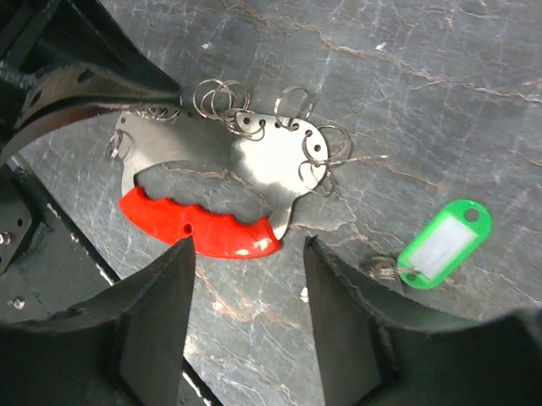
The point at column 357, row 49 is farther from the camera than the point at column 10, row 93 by 74 mm.
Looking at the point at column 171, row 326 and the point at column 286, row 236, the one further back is the point at column 286, row 236.
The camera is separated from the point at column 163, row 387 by 92 mm.
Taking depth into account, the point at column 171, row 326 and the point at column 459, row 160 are 147 mm apart.
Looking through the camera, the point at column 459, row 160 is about 174 mm away.
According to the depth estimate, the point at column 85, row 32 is 175 mm from the camera.
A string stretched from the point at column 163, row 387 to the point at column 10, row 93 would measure 107 mm.
